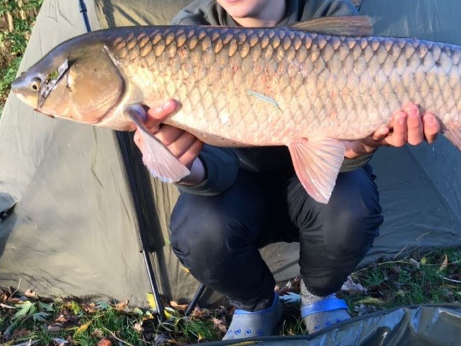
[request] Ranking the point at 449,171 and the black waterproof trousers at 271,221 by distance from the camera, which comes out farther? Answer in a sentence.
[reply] Checking the point at 449,171 against the black waterproof trousers at 271,221, the farther from the camera turns out to be the point at 449,171.
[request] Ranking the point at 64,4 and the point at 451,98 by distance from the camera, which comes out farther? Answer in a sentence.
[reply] Checking the point at 64,4 against the point at 451,98, the farther from the camera turns out to be the point at 64,4.
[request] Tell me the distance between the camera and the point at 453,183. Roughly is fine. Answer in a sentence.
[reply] The point at 453,183 appears at a camera distance of 2.4 m.
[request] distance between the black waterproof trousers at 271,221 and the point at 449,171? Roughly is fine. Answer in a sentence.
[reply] As the crow flies, the black waterproof trousers at 271,221 to the point at 449,171 is 0.7 m.
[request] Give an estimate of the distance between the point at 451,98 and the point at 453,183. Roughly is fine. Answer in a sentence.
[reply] Going straight from the point at 451,98 to the point at 453,183 covers 0.8 m.
